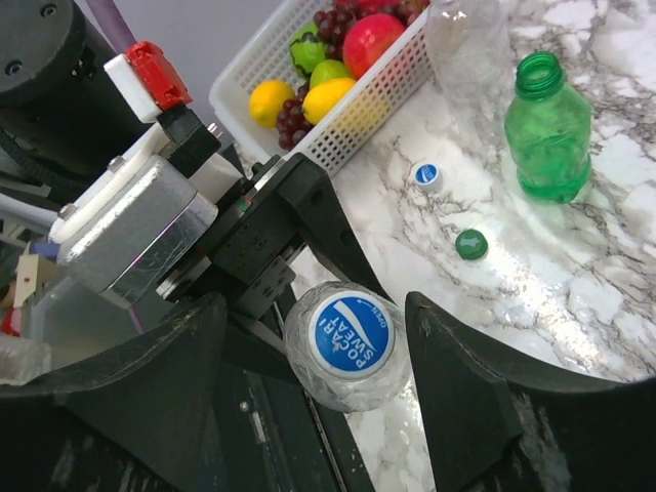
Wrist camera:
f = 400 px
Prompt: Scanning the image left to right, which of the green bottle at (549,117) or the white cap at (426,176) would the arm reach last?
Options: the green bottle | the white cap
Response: the green bottle

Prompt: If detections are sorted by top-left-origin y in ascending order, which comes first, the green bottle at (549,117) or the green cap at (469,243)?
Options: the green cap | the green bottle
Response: the green bottle

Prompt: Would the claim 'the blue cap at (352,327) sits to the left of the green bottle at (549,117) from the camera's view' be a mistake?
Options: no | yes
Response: no

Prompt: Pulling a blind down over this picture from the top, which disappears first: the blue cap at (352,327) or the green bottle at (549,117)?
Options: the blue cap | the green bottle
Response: the green bottle

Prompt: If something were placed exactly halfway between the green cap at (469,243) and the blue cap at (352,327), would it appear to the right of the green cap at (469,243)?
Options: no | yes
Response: no

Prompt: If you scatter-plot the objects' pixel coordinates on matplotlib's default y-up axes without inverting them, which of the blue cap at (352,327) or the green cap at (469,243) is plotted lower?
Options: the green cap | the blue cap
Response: the green cap

